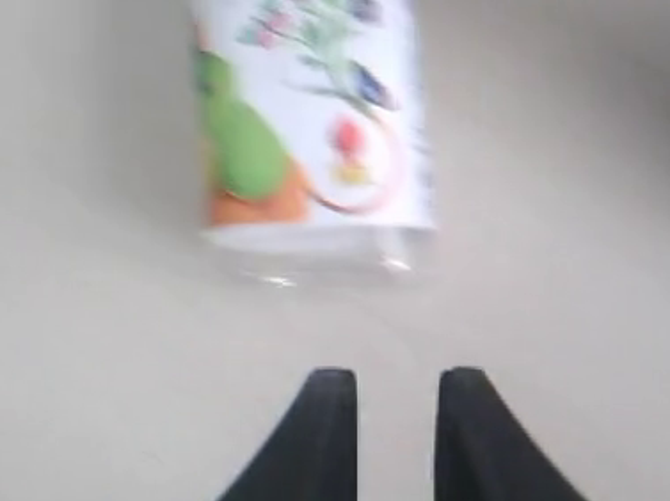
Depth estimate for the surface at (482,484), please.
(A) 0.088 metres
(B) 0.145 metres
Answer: (A) 0.088 metres
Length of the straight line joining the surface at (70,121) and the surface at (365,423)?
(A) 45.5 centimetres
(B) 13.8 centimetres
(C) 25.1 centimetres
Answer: (B) 13.8 centimetres
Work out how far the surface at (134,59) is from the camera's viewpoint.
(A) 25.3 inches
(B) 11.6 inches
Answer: (B) 11.6 inches
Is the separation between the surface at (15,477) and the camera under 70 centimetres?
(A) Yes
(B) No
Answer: (A) Yes
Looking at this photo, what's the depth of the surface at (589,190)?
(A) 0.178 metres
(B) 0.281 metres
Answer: (B) 0.281 metres
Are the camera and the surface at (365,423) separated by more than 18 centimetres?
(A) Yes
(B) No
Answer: (A) Yes
